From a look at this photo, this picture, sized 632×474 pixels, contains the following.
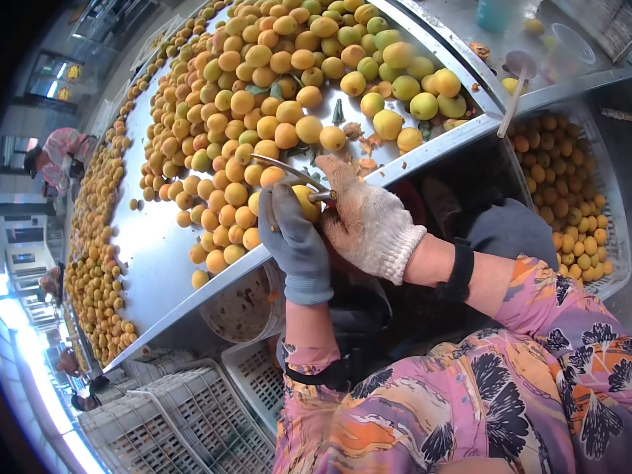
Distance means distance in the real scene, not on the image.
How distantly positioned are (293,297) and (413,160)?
22.1 cm

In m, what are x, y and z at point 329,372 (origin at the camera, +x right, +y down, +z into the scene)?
(0.012, 0.169, 0.270)

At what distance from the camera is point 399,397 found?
198mm

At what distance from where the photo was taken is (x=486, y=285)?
0.190m

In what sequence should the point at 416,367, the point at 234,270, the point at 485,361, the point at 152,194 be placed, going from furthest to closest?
1. the point at 152,194
2. the point at 234,270
3. the point at 416,367
4. the point at 485,361

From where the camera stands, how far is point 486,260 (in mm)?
200

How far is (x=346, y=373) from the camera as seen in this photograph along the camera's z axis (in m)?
0.288

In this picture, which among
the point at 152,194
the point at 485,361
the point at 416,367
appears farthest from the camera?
the point at 152,194

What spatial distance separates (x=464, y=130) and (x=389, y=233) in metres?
0.190

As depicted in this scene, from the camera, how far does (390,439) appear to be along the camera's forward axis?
156 mm

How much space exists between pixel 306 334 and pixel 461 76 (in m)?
0.408

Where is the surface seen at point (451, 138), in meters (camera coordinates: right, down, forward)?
(0.171, -0.132, 0.262)

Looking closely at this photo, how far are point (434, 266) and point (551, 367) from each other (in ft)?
0.505

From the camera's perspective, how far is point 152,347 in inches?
48.57

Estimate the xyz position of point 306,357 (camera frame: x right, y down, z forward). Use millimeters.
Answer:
(-15, 135, 252)

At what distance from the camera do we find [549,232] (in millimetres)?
201

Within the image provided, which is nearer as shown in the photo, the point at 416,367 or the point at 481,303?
the point at 481,303

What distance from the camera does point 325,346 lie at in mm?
265

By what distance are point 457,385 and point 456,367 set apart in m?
0.025

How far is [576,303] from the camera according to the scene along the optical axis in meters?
0.124

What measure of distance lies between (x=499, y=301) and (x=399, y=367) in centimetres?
14.5

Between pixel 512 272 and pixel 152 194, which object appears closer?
pixel 512 272
